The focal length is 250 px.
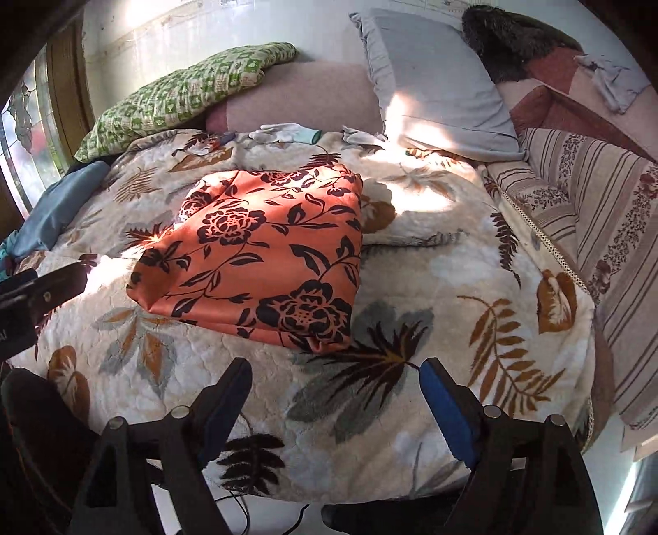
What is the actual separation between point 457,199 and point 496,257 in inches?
6.38

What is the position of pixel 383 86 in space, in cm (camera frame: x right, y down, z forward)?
(11.5, -47.4, 44.1)

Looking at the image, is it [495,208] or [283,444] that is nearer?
[283,444]

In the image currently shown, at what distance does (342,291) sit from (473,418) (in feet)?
0.539

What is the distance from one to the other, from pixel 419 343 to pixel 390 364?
3.9 cm

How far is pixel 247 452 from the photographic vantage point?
0.585ft

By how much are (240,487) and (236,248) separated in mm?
234

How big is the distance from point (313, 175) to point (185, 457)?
36.6 centimetres

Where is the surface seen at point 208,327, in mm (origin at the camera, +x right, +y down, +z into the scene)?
(-117, 35, 215)

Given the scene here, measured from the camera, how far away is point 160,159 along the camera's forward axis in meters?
0.493

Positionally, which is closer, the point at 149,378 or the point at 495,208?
the point at 149,378

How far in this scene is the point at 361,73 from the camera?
49.9 cm

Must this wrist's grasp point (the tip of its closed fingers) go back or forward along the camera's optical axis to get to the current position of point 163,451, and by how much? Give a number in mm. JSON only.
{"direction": "back", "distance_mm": 78}

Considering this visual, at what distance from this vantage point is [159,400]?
0.189 m

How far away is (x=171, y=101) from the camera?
43.1 centimetres

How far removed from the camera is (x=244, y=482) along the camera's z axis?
0.163 meters

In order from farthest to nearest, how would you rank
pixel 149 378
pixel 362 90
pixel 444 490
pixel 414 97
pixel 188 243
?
pixel 362 90 > pixel 414 97 > pixel 188 243 > pixel 149 378 > pixel 444 490

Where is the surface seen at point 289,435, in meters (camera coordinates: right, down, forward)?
(-0.038, 0.125, 0.190)

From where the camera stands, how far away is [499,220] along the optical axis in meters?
0.406

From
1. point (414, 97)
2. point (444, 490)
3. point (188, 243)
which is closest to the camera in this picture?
point (444, 490)

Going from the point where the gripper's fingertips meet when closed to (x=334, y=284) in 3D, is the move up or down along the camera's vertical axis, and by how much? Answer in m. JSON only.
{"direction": "up", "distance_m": 0.041}

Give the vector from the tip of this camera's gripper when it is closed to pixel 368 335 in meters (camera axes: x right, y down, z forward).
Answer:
(0.034, 0.009, 0.123)

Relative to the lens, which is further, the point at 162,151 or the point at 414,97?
the point at 162,151

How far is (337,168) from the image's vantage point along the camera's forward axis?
35.3cm

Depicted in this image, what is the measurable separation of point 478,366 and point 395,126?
0.486m

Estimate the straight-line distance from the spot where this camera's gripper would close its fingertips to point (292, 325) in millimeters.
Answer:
75

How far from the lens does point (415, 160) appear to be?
0.506 m
